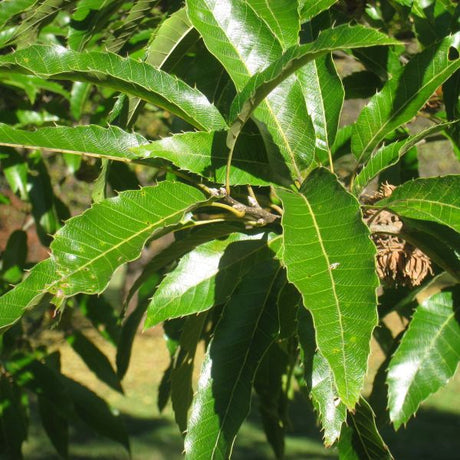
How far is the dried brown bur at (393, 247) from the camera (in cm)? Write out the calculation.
Edge pixels: (369, 195), (413, 287)
Physical size ≈ 5.5 cm
Size in the image = √((413 − 369)² + (287 − 195)²) = 102 px
Focal length ≈ 1290 px
Depth = focal length × physical size ÷ size in the image = 1290 × 5.5 ÷ 102 = 69.6 cm
